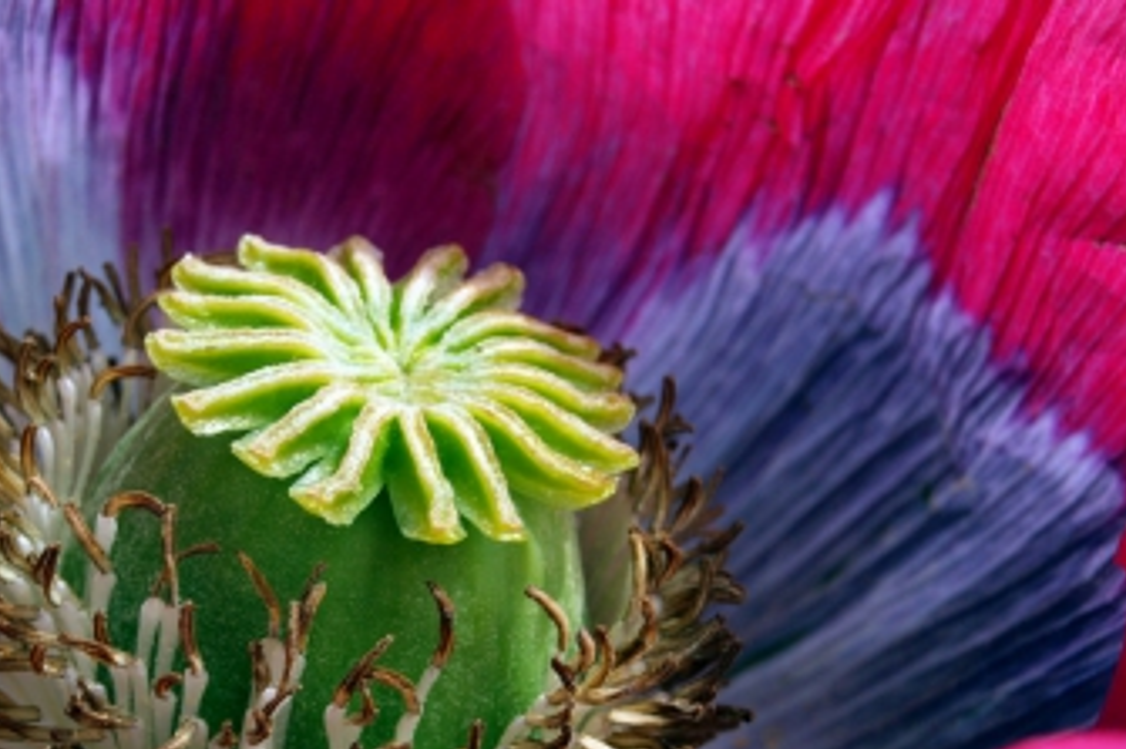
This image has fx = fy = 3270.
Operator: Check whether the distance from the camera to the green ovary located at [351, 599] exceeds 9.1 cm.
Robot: Yes.
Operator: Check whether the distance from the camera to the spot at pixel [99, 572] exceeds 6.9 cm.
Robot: Yes.
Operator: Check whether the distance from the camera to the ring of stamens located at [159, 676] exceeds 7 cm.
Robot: Yes.
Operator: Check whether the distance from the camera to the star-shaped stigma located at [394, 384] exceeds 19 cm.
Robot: No.
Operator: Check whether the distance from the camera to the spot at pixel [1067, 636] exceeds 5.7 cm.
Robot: Yes.
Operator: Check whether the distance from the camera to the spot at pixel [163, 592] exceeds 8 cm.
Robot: Yes.
